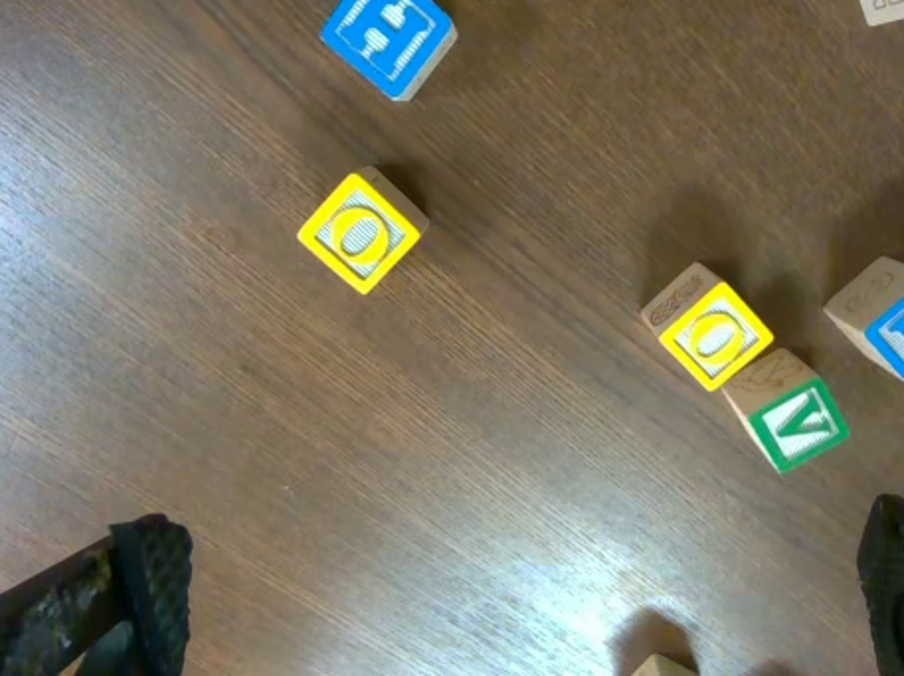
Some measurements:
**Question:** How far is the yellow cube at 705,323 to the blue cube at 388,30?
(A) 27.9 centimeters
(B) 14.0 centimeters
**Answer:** (B) 14.0 centimeters

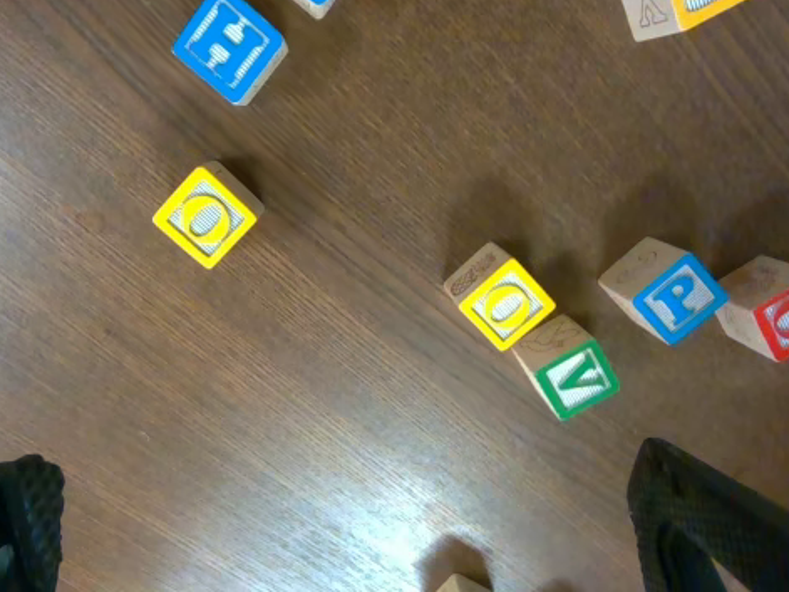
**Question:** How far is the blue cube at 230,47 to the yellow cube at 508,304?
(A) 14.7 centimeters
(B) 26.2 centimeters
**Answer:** (A) 14.7 centimeters

